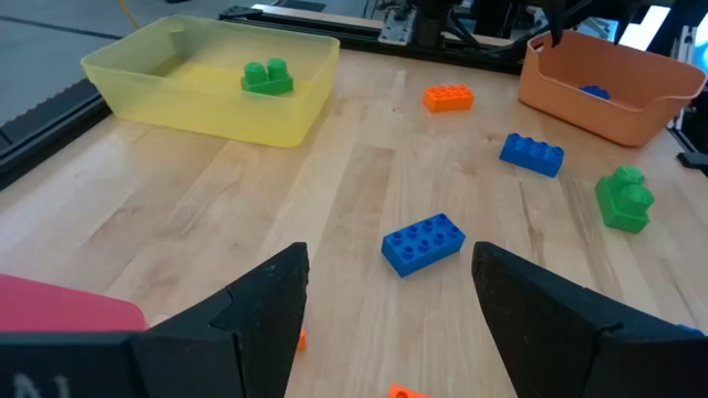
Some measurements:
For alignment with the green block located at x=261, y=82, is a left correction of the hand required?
yes
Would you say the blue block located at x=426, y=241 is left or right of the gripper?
right
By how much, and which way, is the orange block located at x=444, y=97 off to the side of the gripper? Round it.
right 11cm
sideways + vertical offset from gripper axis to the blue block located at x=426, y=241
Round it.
right 5cm, down 7cm
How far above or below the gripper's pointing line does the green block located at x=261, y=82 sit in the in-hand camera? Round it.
up 4cm
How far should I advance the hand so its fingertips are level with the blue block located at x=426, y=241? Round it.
17cm
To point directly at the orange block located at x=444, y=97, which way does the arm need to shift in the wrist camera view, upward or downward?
up
